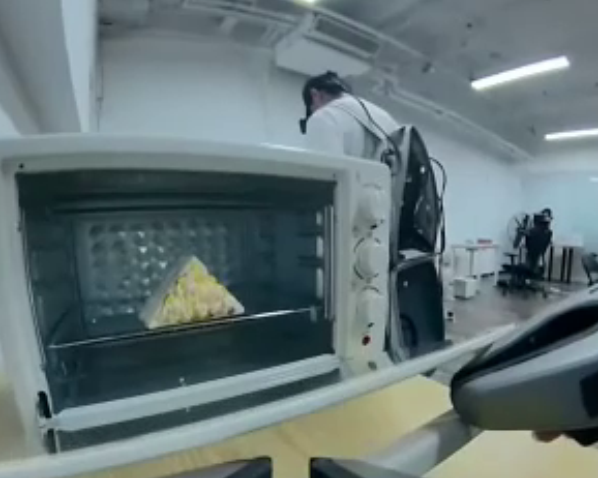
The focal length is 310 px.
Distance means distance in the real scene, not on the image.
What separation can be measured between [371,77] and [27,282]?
426.1cm

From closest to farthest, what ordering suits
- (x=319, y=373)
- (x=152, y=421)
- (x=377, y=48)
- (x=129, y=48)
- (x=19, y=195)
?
(x=19, y=195) < (x=152, y=421) < (x=319, y=373) < (x=129, y=48) < (x=377, y=48)

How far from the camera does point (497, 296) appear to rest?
161.43 inches

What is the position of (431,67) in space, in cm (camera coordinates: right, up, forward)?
(160.7, 216.1, 365.1)

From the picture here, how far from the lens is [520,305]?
11.880 feet

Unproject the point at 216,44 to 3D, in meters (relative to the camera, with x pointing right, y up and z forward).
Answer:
(-0.842, 2.111, 3.162)

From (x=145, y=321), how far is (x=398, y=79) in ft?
14.798

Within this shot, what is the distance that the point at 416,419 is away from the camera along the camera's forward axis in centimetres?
26.5

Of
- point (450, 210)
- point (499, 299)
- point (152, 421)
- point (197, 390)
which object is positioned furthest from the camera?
point (450, 210)

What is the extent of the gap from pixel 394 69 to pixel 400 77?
0.977ft

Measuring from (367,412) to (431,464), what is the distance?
7.24 inches

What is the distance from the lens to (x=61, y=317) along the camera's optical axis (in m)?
0.241

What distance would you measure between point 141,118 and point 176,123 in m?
0.334

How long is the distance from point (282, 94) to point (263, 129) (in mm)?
520

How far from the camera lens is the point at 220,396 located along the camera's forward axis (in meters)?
0.271

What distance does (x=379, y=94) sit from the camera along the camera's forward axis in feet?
13.325

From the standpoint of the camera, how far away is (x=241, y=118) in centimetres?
326.9

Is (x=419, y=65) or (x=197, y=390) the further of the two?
(x=419, y=65)

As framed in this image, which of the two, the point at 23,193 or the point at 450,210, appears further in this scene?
the point at 450,210

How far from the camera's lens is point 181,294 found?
11.40 inches

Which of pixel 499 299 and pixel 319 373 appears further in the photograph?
pixel 499 299

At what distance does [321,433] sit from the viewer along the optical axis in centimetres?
24.6

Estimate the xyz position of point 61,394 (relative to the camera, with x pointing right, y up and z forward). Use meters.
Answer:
(-0.218, -0.131, 0.215)
